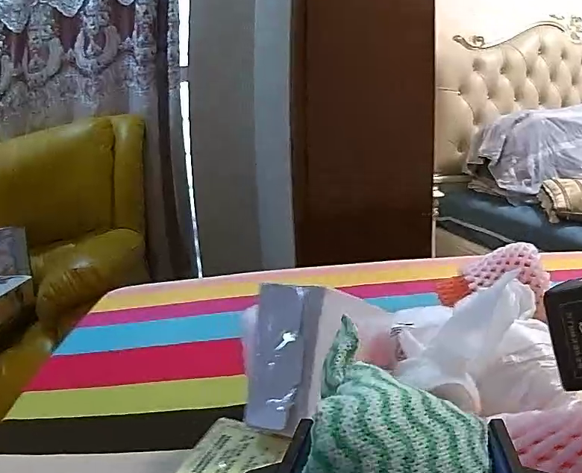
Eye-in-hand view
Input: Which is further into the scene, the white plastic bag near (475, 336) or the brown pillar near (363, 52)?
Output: The brown pillar.
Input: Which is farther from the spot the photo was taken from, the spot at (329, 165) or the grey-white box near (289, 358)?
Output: The spot at (329, 165).
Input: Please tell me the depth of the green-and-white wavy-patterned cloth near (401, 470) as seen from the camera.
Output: 0.082m.
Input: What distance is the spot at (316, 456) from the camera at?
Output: 0.087m.
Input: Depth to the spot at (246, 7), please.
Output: 1.482m.
